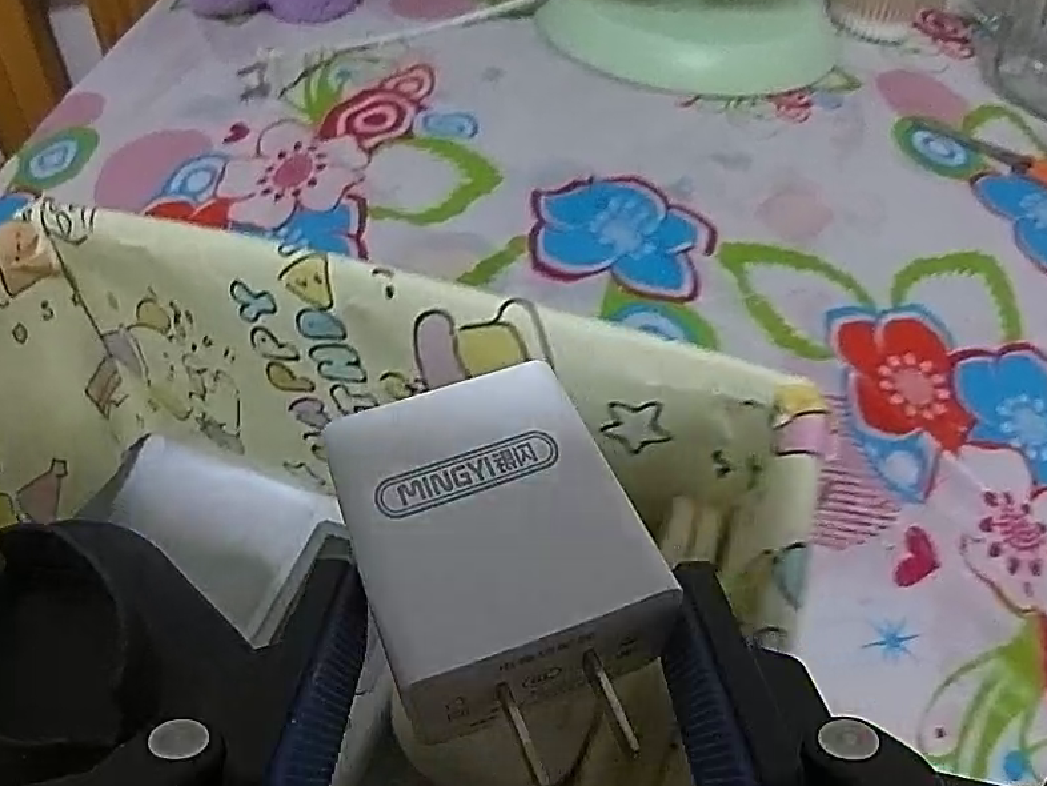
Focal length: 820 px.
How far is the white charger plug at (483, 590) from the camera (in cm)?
10.9
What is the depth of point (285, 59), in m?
0.42
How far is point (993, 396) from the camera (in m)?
0.26
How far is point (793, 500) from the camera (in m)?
0.13
